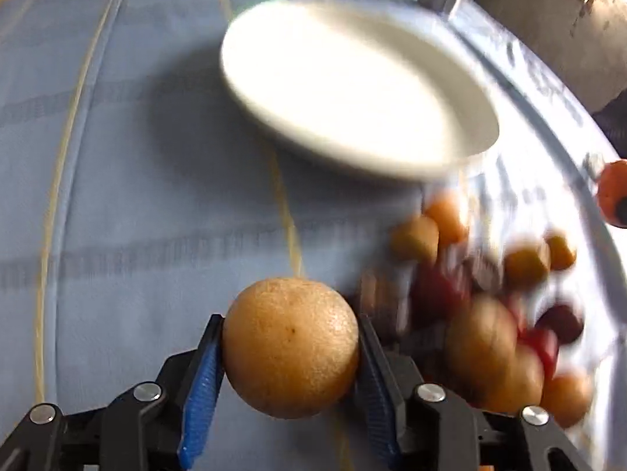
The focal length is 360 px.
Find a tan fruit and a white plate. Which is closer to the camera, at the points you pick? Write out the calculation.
Tan fruit: at (288, 332), depth ≈ 9.5 cm
White plate: at (340, 79), depth ≈ 30.7 cm
Depths: 9.5 < 30.7
Closer: tan fruit
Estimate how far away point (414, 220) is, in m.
0.217
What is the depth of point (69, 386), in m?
0.155
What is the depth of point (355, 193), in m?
0.250
